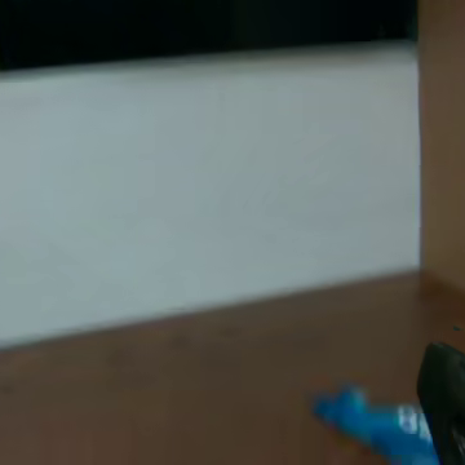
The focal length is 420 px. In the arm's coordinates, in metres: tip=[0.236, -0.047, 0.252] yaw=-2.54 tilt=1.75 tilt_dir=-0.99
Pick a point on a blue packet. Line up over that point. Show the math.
Blue packet: at (373, 421)
Going straight down, the gripper lands: below the picture
Error right in the picture ≈ 0.131 m
Error up in the picture ≈ 0.250 m
Picture right, in the arm's axes = (cos(yaw), sin(yaw)) = (cos(-2.54), sin(-2.54)) = (-0.824, -0.566)
Picture up, in the arm's axes = (-sin(yaw), cos(yaw)) = (0.566, -0.824)
Move = error right × picture right + error up × picture up = 0.131 × (-0.824, -0.566) + 0.250 × (0.566, -0.824) = (0.034, -0.280) m
Target = tip + move = (0.236, -0.047) + (0.034, -0.280) = (0.270, -0.327) m
Distance to move = √(0.034² + (-0.280)²) = 0.282 m
Already lined up (within 0.02 m)? 0.282 ≥ 0.02, so no
